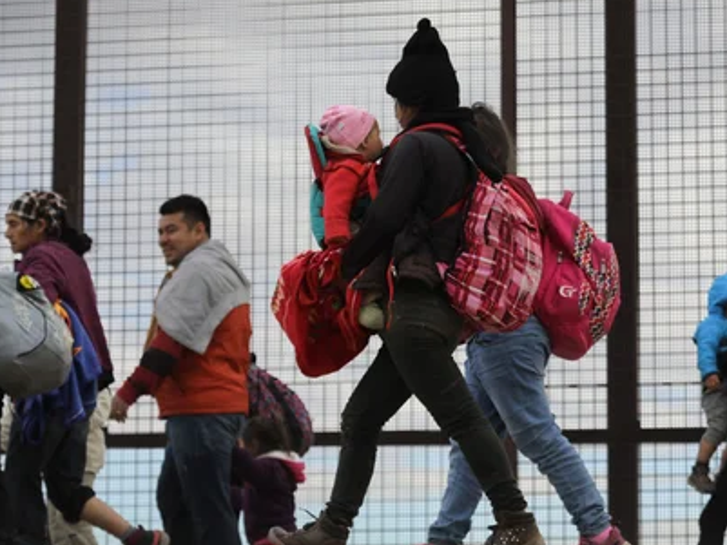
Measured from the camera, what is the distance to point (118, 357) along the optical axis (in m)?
19.9

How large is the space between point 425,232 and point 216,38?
7.90 meters

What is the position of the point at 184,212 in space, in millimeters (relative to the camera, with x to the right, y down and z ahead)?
(-790, -263, 16999)

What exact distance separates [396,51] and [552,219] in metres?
6.54

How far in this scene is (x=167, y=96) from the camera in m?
20.4

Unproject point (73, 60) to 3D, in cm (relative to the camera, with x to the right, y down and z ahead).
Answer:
(-156, -114, 2078)

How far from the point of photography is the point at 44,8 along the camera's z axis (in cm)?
2106

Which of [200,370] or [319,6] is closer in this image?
[200,370]

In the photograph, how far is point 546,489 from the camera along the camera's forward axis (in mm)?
19005

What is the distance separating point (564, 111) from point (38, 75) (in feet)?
9.92

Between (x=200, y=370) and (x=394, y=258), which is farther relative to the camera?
(x=200, y=370)

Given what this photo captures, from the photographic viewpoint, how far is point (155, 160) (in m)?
20.3

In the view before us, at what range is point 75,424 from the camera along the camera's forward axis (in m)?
16.8

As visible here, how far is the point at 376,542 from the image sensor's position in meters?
19.1

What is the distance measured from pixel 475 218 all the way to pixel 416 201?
27cm

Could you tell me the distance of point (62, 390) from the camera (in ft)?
54.4

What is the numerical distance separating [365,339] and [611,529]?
1.48m

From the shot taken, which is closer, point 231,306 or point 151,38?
point 231,306

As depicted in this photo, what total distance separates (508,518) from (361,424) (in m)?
0.61

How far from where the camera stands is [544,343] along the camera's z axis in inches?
576

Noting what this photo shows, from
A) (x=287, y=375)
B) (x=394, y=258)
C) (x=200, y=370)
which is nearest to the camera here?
(x=394, y=258)

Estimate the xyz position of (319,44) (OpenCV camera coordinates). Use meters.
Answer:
(-0.23, -1.21, 20.53)

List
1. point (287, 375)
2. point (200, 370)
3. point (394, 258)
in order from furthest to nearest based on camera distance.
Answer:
point (287, 375) > point (200, 370) > point (394, 258)
